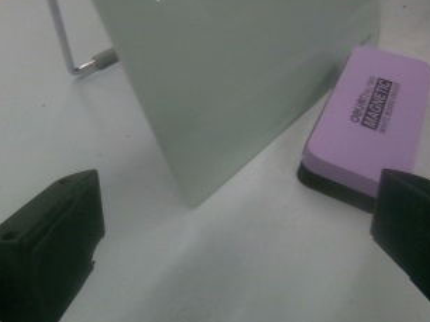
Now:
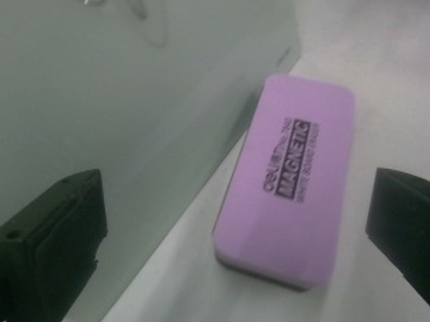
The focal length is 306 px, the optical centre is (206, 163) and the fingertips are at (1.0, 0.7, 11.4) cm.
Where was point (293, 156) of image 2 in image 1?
[376, 102]
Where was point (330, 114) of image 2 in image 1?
[410, 78]
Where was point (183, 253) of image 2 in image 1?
[269, 170]
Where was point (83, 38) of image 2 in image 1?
out of view
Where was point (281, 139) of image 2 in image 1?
[366, 90]
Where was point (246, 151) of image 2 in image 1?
[336, 93]
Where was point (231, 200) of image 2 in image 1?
[322, 124]
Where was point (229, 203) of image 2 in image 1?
[321, 125]
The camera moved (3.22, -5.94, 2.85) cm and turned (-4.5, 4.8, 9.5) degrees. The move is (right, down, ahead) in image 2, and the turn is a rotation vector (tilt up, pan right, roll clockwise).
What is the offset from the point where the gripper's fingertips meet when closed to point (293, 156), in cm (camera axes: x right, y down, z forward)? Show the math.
Match in image 1: (376, 102)
Lens distortion: small
With the camera's turn undone = (376, 102) rotated by (4.5, -4.8, -9.5) degrees = (333, 55)
Parallax in y = 55 - 156 = -101 px
Pixels from centre = 55 - 163 = -108 px
Depth = (focal length * move down - pixels from centre * move ahead) / parallax = (306 * (-5.94) - (-108) * 2.85) / (-101) = (-1817.64 - (-307.8)) / (-101) = -1509.84 / (-101) = 14.9 cm
Right of the camera = (x - centre x) * depth / focal length = (293 - 206) * 14.9 / 306 = 4.2 cm
Down from the camera = (y - centre y) * depth / focal length = (156 - 163) * 14.9 / 306 = -0.3 cm
Offset = (right, down, depth) - fingertips = (4.2, -0.3, 14.9) - (1.0, 0.7, 11.4) = (3.2, -1.0, 3.5) cm
Would the fingertips close on that exact spot? no
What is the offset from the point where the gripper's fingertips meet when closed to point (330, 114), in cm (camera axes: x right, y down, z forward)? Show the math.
Match in image 1: (410, 78)
Lens distortion: small
With the camera's turn undone = (410, 78) rotated by (4.5, -4.8, -9.5) degrees = (362, 26)
Parallax in y = 26 - 114 = -88 px
Pixels from centre = 26 - 163 = -137 px
Depth = (focal length * move down - pixels from centre * move ahead) / parallax = (306 * (-5.94) - (-137) * 2.85) / (-88) = (-1817.64 - (-390.45)) / (-88) = -1427.19 / (-88) = 16.2 cm
Right of the camera = (x - centre x) * depth / focal length = (330 - 206) * 16.2 / 306 = 6.6 cm
Down from the camera = (y - centre y) * depth / focal length = (114 - 163) * 16.2 / 306 = -2.6 cm
Offset = (right, down, depth) - fingertips = (6.6, -2.6, 16.2) - (1.0, 0.7, 11.4) = (5.6, -3.3, 4.8) cm
Would the fingertips close on that exact spot? no
